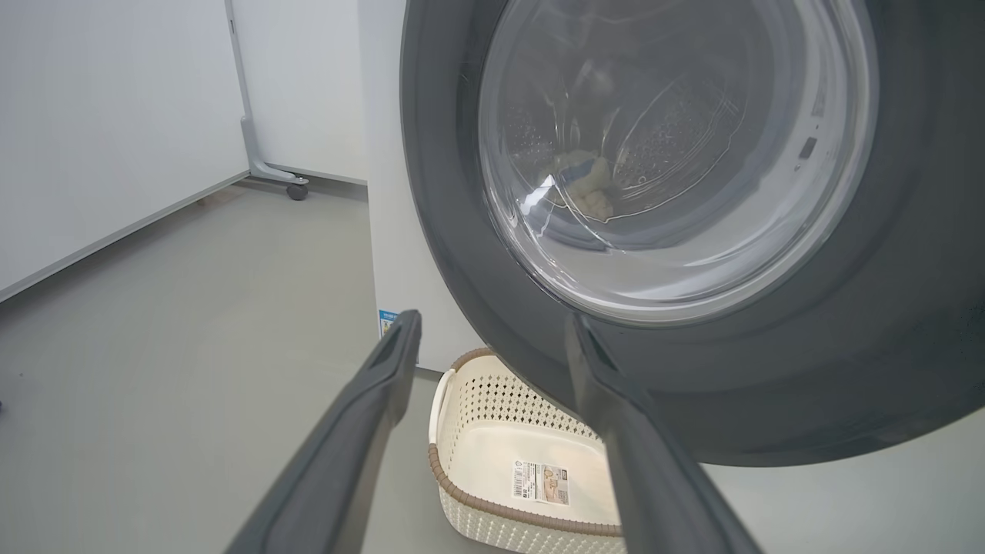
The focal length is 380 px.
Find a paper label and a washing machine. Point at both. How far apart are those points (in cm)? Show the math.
Paper label: pixel (539, 479), depth: about 52.6 cm
Washing machine: pixel (679, 170), depth: about 41.3 cm
Gap across the image: about 43.0 cm
Depth gap = 52.6 - 41.3 = 11.3 cm
Straight-line distance = sqrt(gap across the image^2 + depth gap^2) = sqrt(43.0^2 + 11.3^2) = 44.5 cm
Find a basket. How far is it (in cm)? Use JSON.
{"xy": [504, 437], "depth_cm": 57.8}
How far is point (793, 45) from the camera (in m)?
0.324
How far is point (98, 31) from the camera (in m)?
0.691
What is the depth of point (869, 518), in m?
0.522
